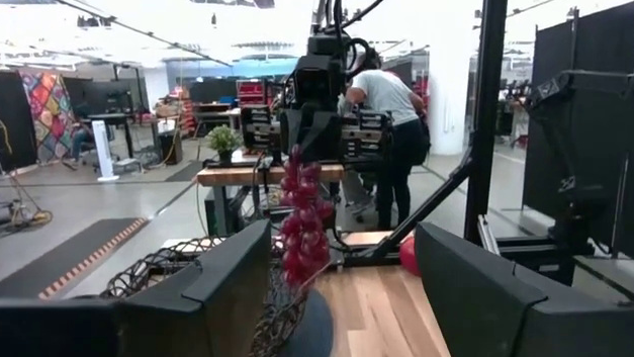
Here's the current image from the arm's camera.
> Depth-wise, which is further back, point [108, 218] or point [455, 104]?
point [455, 104]
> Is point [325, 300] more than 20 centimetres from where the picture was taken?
Yes
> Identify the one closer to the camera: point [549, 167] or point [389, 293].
point [389, 293]
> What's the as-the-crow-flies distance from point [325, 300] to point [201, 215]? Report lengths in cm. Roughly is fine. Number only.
305
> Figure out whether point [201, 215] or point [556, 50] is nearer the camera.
point [556, 50]
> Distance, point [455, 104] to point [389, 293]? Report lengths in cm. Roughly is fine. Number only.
518
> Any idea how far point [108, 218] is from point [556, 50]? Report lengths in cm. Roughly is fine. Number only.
444
